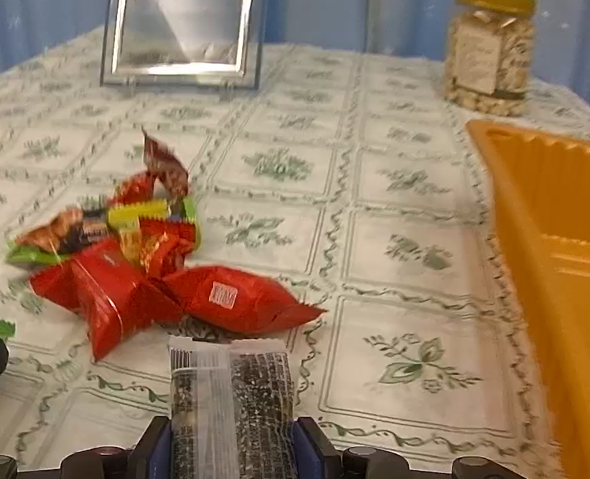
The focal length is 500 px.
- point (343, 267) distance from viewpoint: 27.3 cm
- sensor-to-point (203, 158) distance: 37.5 cm
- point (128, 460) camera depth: 9.0 cm
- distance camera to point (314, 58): 65.9 cm
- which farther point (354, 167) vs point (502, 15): point (502, 15)
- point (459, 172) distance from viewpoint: 37.8 cm
